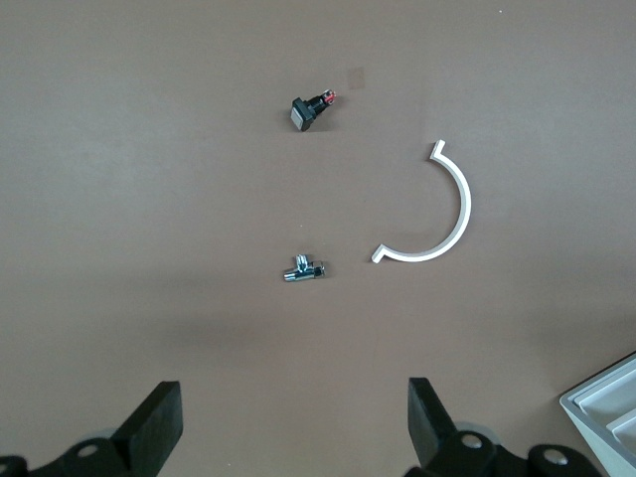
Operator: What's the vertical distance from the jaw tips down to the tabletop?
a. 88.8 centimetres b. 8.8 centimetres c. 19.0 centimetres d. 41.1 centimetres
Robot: d.
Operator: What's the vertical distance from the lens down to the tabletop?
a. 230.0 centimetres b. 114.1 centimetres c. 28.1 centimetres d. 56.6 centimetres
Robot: d.
